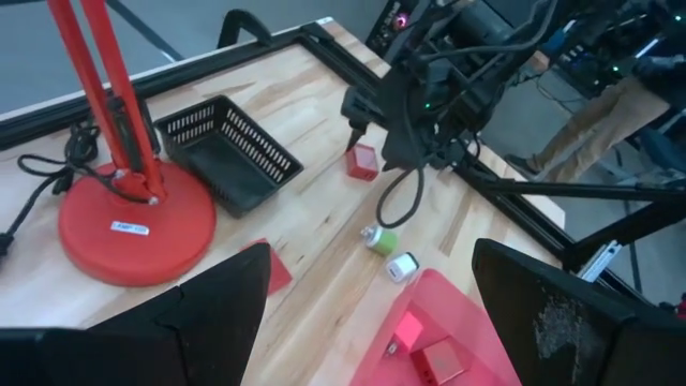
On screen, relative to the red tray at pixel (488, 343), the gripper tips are higher.
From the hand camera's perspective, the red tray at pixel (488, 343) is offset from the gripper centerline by 0.287 m down.
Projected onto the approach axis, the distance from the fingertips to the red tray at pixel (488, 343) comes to 0.271 m.
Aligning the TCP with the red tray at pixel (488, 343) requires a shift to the right.
